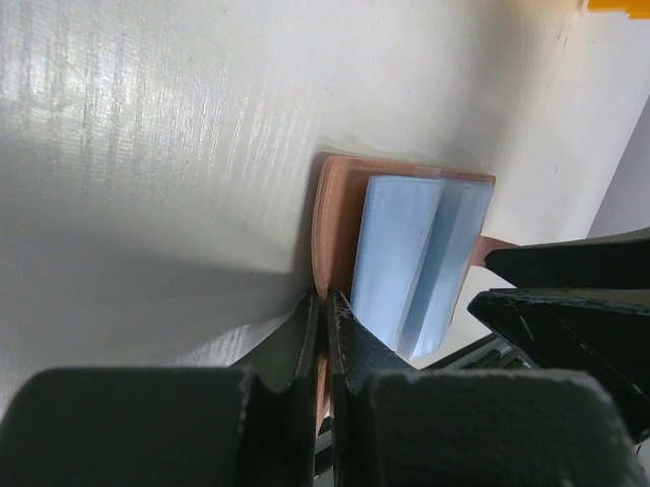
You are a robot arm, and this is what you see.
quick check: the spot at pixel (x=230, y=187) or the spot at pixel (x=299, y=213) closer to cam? spot at pixel (x=230, y=187)
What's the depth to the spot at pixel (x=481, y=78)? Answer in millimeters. 188
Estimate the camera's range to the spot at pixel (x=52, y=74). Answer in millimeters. 69
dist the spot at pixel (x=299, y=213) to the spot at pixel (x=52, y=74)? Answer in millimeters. 74
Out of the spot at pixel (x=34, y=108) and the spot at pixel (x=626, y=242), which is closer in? spot at pixel (x=34, y=108)
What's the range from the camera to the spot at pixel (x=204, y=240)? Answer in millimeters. 106
